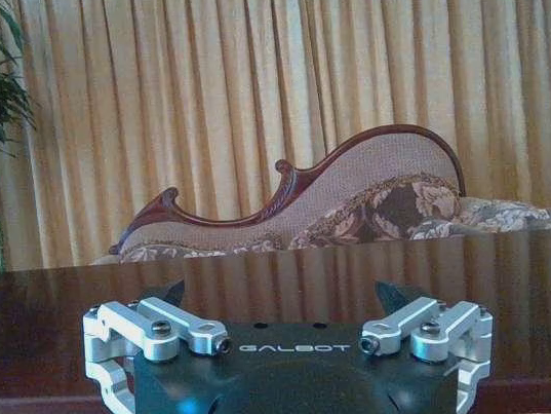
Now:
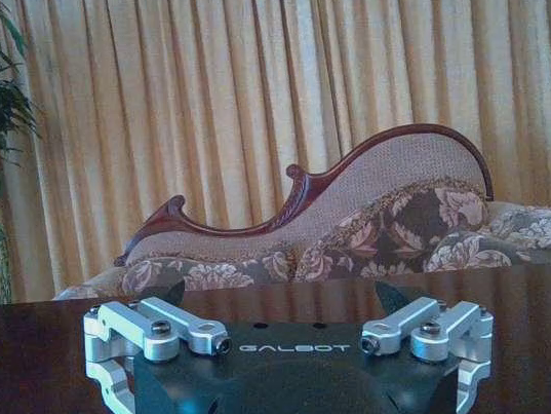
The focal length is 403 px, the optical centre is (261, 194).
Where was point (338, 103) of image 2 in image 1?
[324, 103]
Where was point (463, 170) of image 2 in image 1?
[438, 167]
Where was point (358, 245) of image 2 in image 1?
[342, 233]
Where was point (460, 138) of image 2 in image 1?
[436, 138]
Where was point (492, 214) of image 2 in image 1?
[462, 207]
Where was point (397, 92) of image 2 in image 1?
[380, 95]
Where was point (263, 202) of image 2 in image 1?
[251, 195]
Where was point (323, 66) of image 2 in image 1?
[311, 68]
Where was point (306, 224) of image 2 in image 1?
[293, 215]
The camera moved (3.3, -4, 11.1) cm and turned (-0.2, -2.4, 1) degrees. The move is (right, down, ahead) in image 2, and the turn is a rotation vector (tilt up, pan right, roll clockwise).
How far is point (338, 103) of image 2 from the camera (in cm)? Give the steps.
Match in image 1: (324, 103)
Lens distortion: small
With the camera's turn undone = (324, 103) rotated by (0.2, 2.4, -1) degrees = (340, 100)
Parallax in y = 100 − 103 = -3 px, too small to triangulate
Depth ≈ 224.8 cm
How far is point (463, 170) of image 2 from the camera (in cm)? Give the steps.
Match in image 1: (438, 167)
Lens distortion: small
With the camera's turn undone = (438, 167) rotated by (0.2, 2.4, -1) degrees = (458, 162)
Parallax in y = 162 − 170 = -8 px, too small to triangulate
Depth ≈ 163.2 cm
